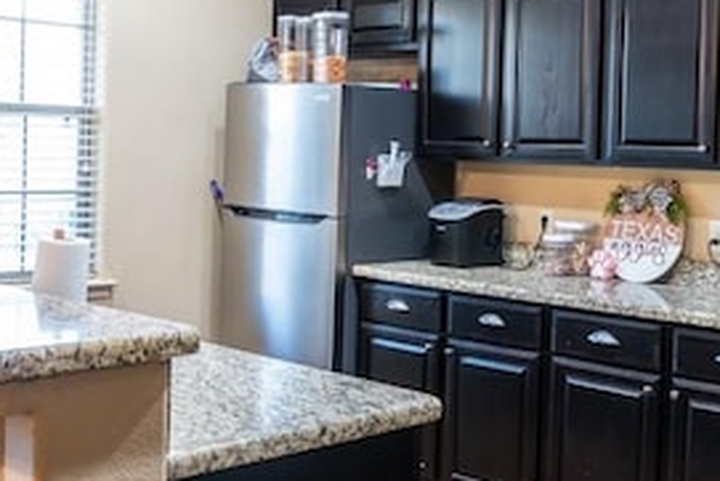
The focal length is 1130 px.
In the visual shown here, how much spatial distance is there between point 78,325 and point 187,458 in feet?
0.82

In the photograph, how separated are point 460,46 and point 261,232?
3.82 feet

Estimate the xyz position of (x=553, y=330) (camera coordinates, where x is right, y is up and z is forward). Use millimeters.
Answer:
(697, -322, 4005)

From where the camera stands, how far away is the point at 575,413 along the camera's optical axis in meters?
3.95

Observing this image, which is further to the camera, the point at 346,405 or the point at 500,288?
the point at 500,288

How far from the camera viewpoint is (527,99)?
4.42 metres

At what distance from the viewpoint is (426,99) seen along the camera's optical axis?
4807 mm

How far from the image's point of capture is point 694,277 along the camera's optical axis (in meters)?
4.18

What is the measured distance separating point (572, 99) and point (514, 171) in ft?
2.20

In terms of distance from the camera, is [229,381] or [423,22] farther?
[423,22]

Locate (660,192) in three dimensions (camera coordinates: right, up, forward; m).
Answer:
(1.18, 0.19, 4.33)

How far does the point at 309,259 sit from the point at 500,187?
0.92 meters

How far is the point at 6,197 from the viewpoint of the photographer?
15.6ft

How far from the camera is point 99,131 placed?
491cm

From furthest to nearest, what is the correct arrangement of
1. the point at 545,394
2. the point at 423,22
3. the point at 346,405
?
the point at 423,22 → the point at 545,394 → the point at 346,405

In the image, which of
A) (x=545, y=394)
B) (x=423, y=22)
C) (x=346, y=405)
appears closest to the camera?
(x=346, y=405)

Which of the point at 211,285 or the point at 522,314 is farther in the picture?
the point at 211,285

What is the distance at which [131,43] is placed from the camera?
4.95 meters

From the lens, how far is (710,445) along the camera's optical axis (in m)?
3.56

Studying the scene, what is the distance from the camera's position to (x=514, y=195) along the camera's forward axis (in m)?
4.89

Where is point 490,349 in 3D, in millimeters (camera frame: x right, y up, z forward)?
(491, -406, 4206)

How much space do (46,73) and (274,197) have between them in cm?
108

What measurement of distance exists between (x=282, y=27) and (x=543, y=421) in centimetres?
231
